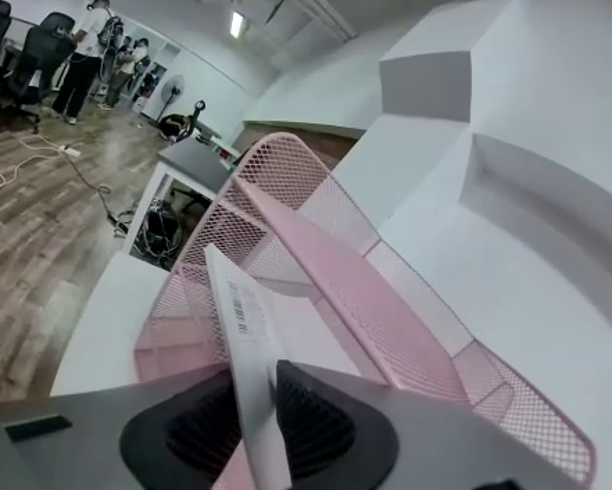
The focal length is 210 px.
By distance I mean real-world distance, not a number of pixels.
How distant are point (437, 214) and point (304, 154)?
61.4cm

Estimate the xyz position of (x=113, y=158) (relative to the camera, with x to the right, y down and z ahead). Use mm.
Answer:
(-2203, -1085, 1746)

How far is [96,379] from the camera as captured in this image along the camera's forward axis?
0.128 metres

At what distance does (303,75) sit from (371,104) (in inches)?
94.23

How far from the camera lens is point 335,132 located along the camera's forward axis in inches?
51.64

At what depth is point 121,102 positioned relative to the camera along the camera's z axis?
10.830 feet

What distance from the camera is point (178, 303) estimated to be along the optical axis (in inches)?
6.96

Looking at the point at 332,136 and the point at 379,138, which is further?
the point at 332,136

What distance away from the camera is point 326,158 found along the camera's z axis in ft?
4.571

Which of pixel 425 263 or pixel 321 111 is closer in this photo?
pixel 425 263

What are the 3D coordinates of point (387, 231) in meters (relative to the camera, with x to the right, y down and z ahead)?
(0.231, -0.040, 0.593)

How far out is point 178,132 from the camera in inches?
144.02

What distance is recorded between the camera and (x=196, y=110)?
282.3 cm

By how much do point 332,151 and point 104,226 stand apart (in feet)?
5.607

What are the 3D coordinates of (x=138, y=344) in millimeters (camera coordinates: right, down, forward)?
(-196, 120, 183)

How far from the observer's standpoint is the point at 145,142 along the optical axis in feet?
9.102

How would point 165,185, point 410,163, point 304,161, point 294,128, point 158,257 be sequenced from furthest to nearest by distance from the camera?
point 294,128
point 165,185
point 158,257
point 410,163
point 304,161

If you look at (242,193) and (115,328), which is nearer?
(242,193)

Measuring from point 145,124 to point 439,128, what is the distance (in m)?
5.506

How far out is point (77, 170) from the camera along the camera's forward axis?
1.181 meters

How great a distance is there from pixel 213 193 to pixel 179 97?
5145 mm

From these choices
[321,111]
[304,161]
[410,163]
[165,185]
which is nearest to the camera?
[304,161]

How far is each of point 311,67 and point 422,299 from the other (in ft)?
11.376
